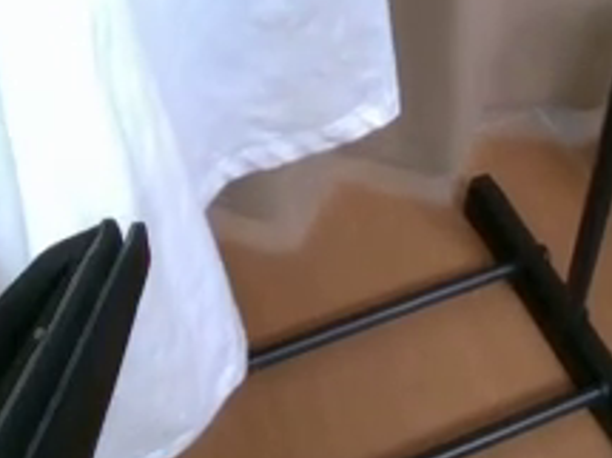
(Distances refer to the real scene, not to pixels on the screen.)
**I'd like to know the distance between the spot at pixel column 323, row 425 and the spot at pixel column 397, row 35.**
roughly 376 millimeters

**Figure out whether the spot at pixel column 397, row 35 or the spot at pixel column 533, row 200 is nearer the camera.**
the spot at pixel column 397, row 35

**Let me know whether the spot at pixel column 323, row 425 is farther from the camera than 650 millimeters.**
yes

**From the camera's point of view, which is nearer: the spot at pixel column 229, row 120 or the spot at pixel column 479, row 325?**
the spot at pixel column 229, row 120

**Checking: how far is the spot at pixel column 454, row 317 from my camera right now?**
roughly 940 millimeters

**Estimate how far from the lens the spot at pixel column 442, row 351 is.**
roughly 912 millimeters

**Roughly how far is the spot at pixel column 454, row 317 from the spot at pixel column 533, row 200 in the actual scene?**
roughly 187 millimeters

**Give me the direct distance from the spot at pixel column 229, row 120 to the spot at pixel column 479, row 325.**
roughly 439 millimeters

